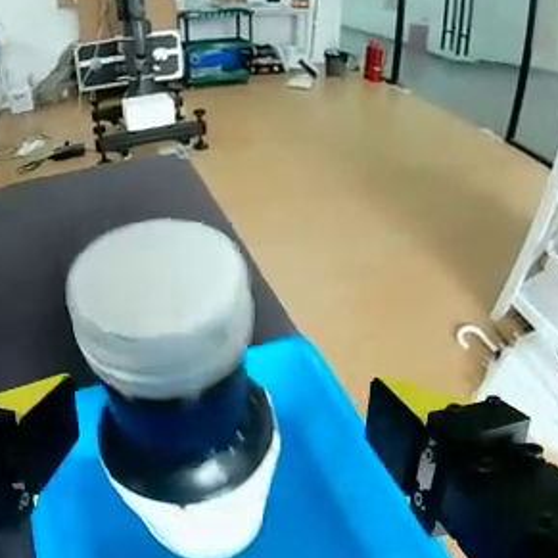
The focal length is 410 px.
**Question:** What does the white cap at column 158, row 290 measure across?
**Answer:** About 1.5 in

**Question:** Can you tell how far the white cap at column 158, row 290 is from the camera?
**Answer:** About 3.2 in

